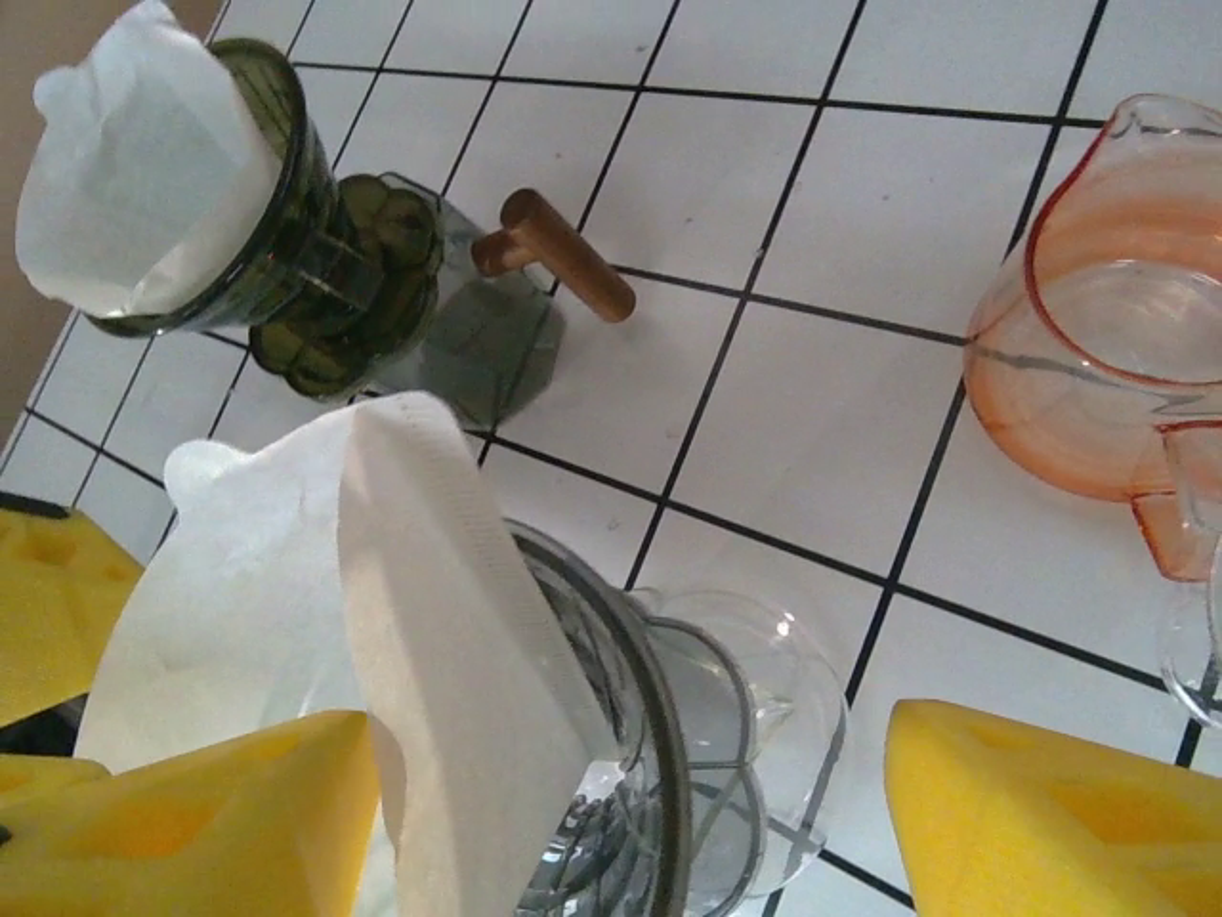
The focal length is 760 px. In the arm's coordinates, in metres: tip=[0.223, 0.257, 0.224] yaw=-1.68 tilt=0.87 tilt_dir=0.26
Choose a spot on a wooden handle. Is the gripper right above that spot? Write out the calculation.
Wooden handle: pixel (537, 234)
Going straight down, the gripper lands at: (704, 739)
Gap right in the image ≈ -0.083 m
Gap up in the image ≈ 0.180 m
Image right, in the arm's axes = (cos(yaw), sin(yaw)) = (cos(-1.68), sin(-1.68)) = (-0.109, -0.994)
Image up, in the arm's axes = (-sin(yaw), cos(yaw)) = (0.994, -0.109)
Move = gap right * image right + gap up * image up = -0.083 * (-0.109, -0.994) + 0.180 * (0.994, -0.109) = (0.188, 0.063) m
Goal = tip + move = (0.223, 0.257) + (0.188, 0.063) = (0.411, 0.320) m
Distance to move = sqrt(0.188^2 + 0.063^2) = 0.198 m
Lined up (within 0.02 m)? 0.198 >= 0.02, so no
